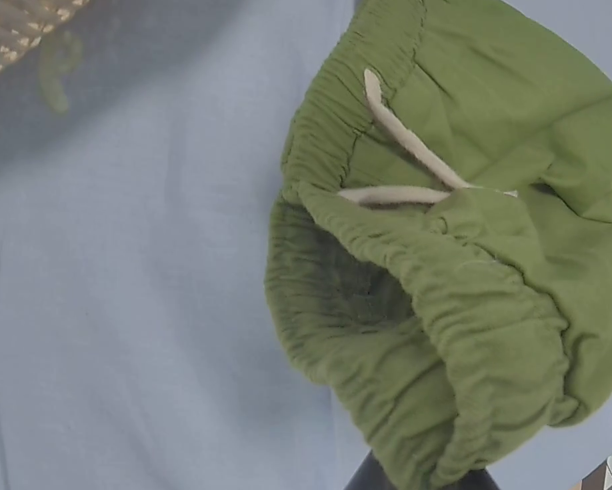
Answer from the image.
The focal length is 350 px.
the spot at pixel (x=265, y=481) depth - 13.6 cm
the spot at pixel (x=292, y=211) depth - 13.2 cm
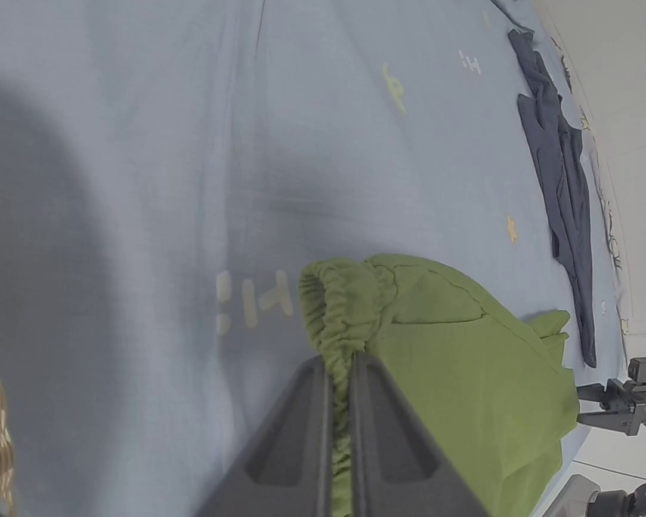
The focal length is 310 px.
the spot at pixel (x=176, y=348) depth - 14.7 cm
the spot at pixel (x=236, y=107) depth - 17.2 cm
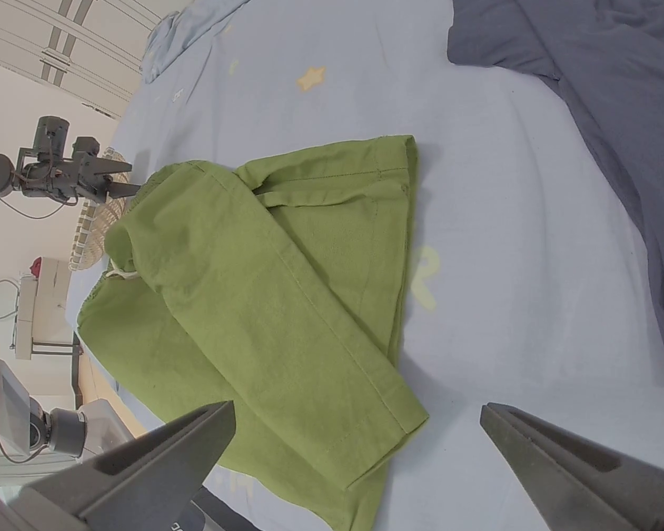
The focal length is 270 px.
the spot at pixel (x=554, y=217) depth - 11.4 cm
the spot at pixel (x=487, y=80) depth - 14.9 cm
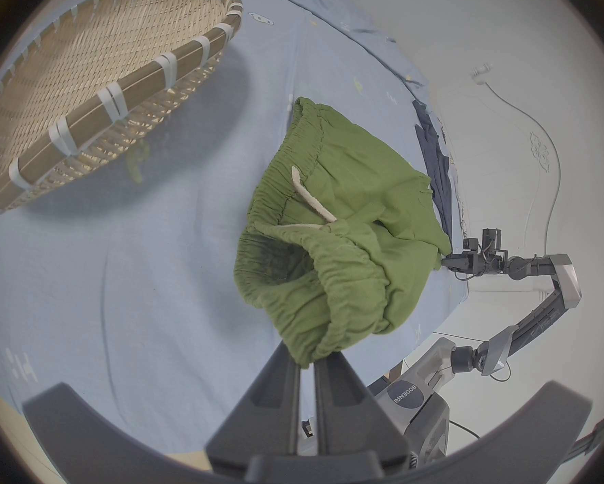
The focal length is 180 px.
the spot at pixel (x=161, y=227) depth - 11.2 cm
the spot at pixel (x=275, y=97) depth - 17.6 cm
